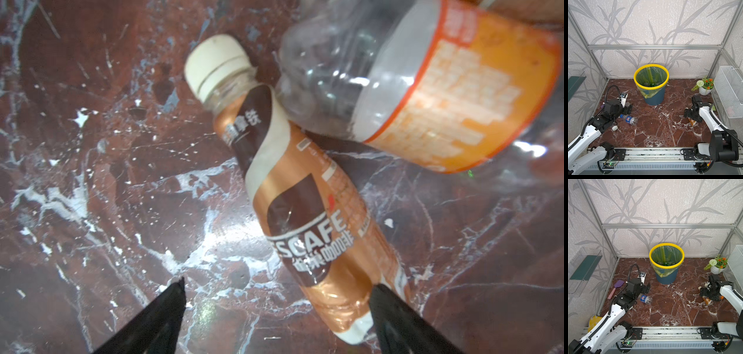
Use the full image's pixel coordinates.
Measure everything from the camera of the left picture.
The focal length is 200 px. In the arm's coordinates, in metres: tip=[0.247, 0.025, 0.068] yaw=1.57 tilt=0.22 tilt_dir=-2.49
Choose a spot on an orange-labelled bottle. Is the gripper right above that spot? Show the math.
Orange-labelled bottle: pixel (427, 91)
Going straight down, the gripper lands at: (288, 223)
Gap right in the image: about 0.050 m
Gap up in the image: about 0.083 m
Image right, in the arm's axes = (cos(yaw), sin(yaw)) = (cos(1.57), sin(1.57)) = (0.001, 1.000)
Image up, in the arm's axes = (-sin(yaw), cos(yaw)) = (-1.000, 0.001)
Move = gap right * image right + gap up * image up = 0.050 * (0.001, 1.000) + 0.083 * (-1.000, 0.001) = (-0.083, 0.050) m
Goal = tip + move = (0.247, 0.025) + (-0.083, 0.050) = (0.164, 0.075) m
Distance to move = sqrt((-0.083)^2 + 0.050^2) = 0.097 m
Lined up (within 0.02 m)? 0.097 >= 0.02, so no
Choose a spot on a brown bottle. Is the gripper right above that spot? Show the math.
Brown bottle: pixel (311, 221)
Going straight down, the gripper lands at: (288, 223)
Gap right in the image: about 0.015 m
Gap up in the image: about 0.030 m
Image right, in the arm's axes = (cos(yaw), sin(yaw)) = (cos(1.57), sin(1.57)) = (0.001, 1.000)
Image up, in the arm's axes = (-sin(yaw), cos(yaw)) = (-1.000, 0.001)
Move = gap right * image right + gap up * image up = 0.015 * (0.001, 1.000) + 0.030 * (-1.000, 0.001) = (-0.030, 0.015) m
Goal = tip + move = (0.247, 0.025) + (-0.030, 0.015) = (0.217, 0.040) m
Distance to move = sqrt((-0.030)^2 + 0.015^2) = 0.034 m
Lined up (within 0.02 m)? 0.034 >= 0.02, so no
